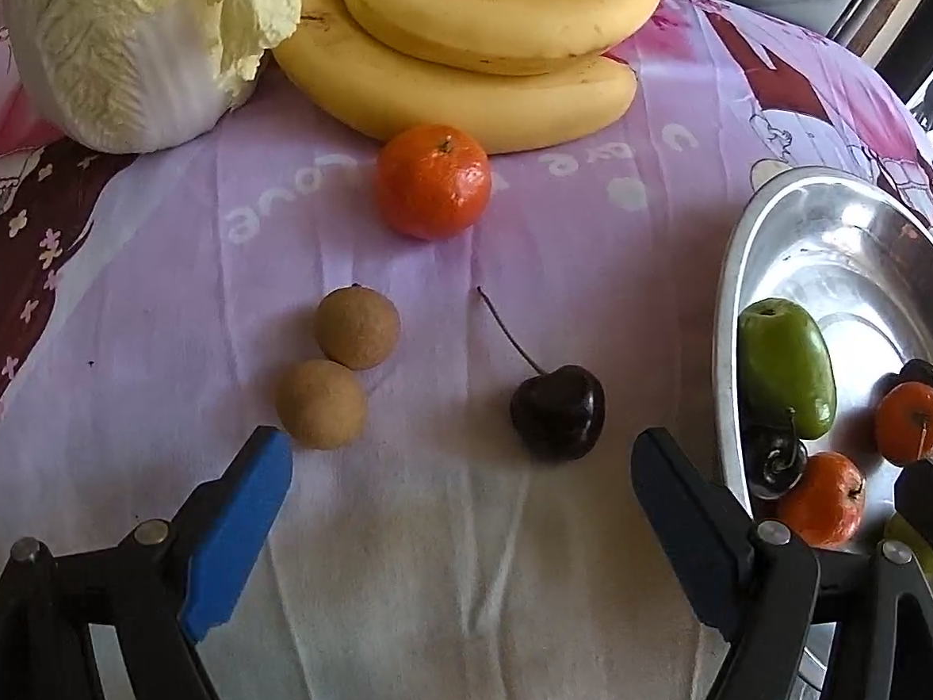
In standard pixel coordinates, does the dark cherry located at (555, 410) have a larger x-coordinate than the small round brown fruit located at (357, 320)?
yes
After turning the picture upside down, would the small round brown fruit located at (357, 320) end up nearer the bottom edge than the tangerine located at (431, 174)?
no
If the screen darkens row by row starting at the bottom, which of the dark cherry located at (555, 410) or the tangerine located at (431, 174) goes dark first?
the dark cherry
